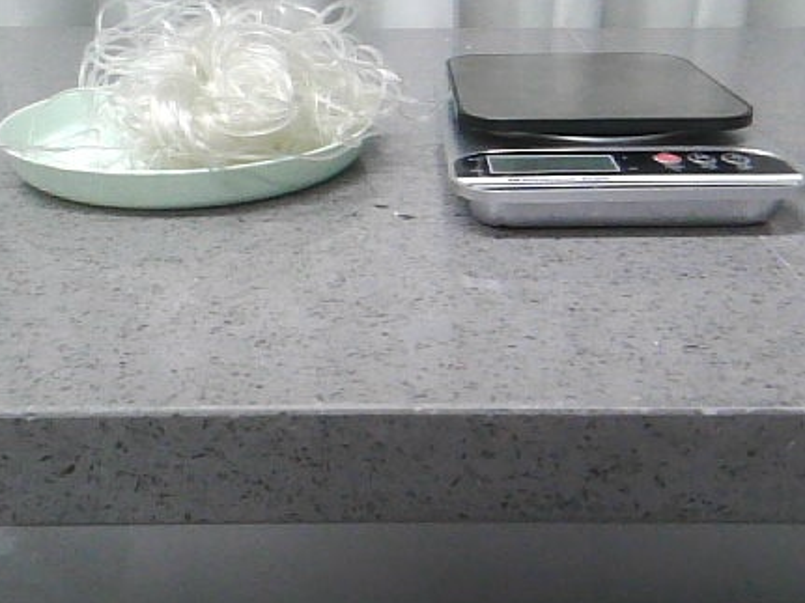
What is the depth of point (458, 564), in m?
0.301
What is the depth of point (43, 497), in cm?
26.8
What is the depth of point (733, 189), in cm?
36.8
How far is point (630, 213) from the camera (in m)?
0.367
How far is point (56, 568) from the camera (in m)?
0.300
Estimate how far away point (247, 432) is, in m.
0.260
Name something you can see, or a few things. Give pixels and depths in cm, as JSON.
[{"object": "white vermicelli noodle bundle", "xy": [275, 70], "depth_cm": 39.6}, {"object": "black silver kitchen scale", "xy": [538, 140], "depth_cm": 42.2}]
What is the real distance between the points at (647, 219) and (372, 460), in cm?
16.8
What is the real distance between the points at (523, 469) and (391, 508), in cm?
4.1
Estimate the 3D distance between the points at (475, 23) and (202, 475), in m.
0.730
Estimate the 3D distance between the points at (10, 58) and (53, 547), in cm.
68.4
